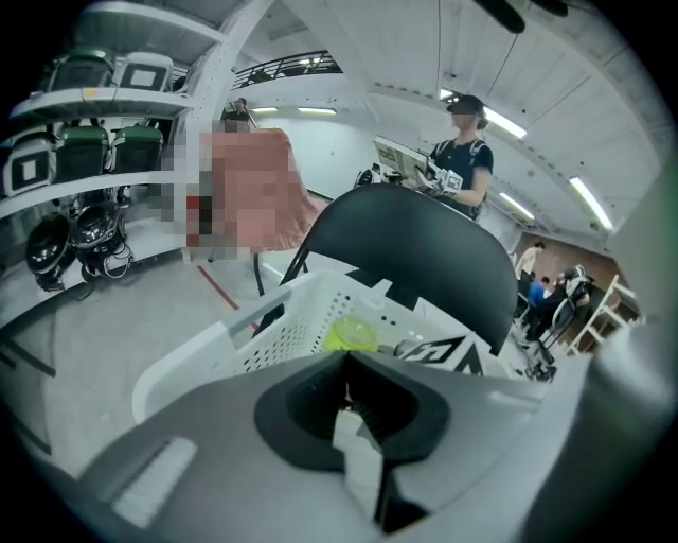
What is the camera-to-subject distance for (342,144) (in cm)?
342.4

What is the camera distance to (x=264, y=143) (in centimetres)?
44.6

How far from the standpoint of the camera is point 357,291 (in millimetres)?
233

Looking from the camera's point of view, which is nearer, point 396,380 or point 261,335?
point 396,380

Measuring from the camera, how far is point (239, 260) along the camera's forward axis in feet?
3.713

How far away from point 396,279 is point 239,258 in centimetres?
127.9

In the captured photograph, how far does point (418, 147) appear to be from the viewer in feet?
11.648

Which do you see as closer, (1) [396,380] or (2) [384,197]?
(1) [396,380]

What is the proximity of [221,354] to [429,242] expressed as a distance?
0.316m

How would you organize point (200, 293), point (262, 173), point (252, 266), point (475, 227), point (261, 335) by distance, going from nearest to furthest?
point (261, 335), point (475, 227), point (262, 173), point (200, 293), point (252, 266)

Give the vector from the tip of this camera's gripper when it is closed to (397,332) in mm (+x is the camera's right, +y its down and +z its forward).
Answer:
(73, 39, 116)

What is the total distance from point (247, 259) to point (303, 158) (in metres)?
4.077

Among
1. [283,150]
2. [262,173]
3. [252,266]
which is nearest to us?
[283,150]

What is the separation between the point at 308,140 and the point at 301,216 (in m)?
4.373

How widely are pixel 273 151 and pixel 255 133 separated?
94 millimetres

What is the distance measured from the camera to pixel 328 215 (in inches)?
10.97

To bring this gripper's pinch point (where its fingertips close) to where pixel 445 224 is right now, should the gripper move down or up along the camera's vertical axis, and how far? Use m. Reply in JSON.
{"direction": "up", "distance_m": 0.139}

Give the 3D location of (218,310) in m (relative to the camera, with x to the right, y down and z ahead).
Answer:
(-0.691, 0.214, 0.736)

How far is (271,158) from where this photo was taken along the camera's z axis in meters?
0.501

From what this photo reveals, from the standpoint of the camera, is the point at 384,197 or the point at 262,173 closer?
the point at 384,197

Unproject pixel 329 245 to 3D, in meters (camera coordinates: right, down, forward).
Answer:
(-0.025, -0.046, 0.278)

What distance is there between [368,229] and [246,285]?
989 millimetres

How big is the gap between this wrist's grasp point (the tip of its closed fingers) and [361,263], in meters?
0.181

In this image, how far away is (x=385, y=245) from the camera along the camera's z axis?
26.9 centimetres

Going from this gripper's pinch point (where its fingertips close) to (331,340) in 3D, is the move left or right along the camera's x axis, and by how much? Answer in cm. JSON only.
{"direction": "left", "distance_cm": 2.2}

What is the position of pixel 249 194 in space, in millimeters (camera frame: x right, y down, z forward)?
(-431, -350, 624)

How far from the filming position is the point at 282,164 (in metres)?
0.534
